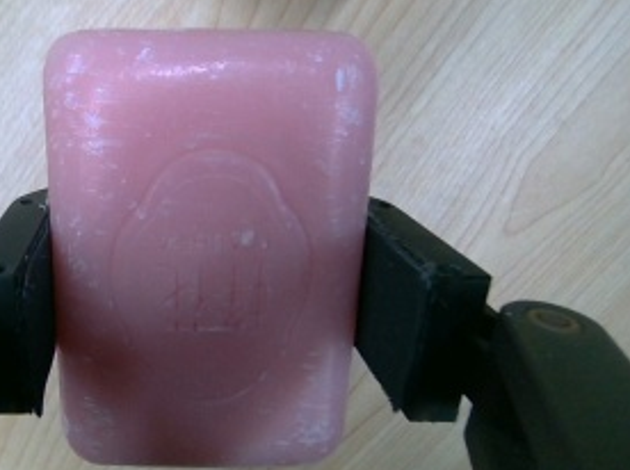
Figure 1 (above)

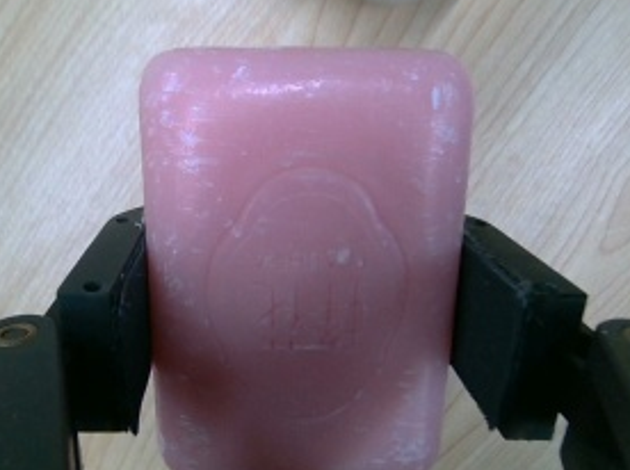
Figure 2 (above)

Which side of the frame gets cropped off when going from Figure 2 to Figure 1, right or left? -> left
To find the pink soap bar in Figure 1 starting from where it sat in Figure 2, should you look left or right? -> left
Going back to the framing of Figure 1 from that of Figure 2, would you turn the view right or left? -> right
